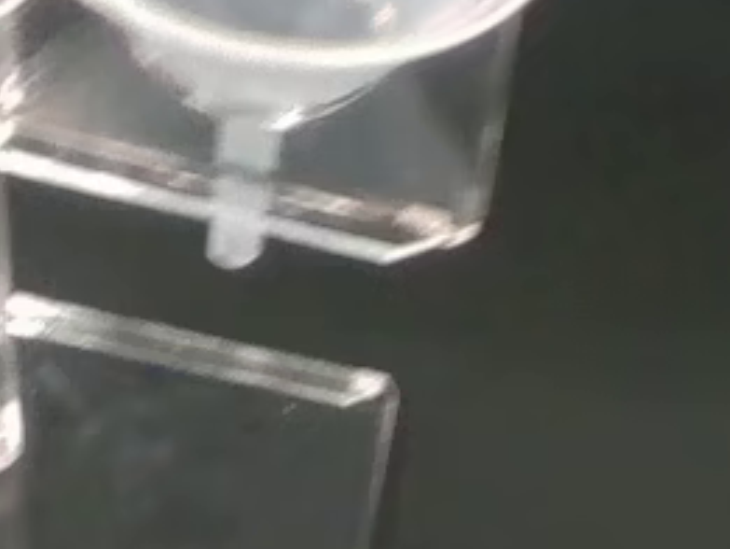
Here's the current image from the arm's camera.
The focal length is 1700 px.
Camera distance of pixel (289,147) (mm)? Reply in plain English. Roughly 285 millimeters.
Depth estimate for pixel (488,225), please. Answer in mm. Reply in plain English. Depth: 511 millimeters.
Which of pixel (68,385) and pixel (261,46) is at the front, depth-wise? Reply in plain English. That's pixel (261,46).
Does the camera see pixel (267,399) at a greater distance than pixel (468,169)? yes
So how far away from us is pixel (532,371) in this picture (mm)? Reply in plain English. 482 millimeters from the camera.
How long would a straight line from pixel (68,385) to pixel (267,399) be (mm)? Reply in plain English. I get 53 millimeters.
